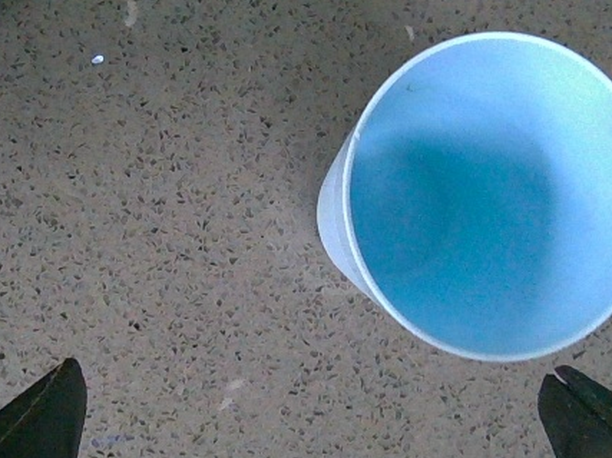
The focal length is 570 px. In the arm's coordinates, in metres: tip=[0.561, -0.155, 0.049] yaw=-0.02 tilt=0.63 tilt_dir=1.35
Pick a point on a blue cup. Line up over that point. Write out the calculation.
Blue cup: pixel (539, 244)
Going straight down, the gripper lands at: (233, 348)
Offset right in the image ≈ 0.075 m
Offset up in the image ≈ 0.034 m
Image right, in the arm's axes = (cos(yaw), sin(yaw)) = (cos(-0.02), sin(-0.02)) = (1.000, -0.020)
Image up, in the arm's axes = (-sin(yaw), cos(yaw)) = (0.020, 1.000)
Move = offset right × image right + offset up × image up = 0.075 × (1.000, -0.020) + 0.034 × (0.020, 1.000) = (0.076, 0.033) m
Target = tip + move = (0.561, -0.155) + (0.076, 0.033) = (0.637, -0.122) m
Distance to move = √(0.076² + 0.033²) = 0.083 m
Lined up before the move (within 0.02 m)? 0.083 ≥ 0.02, so no
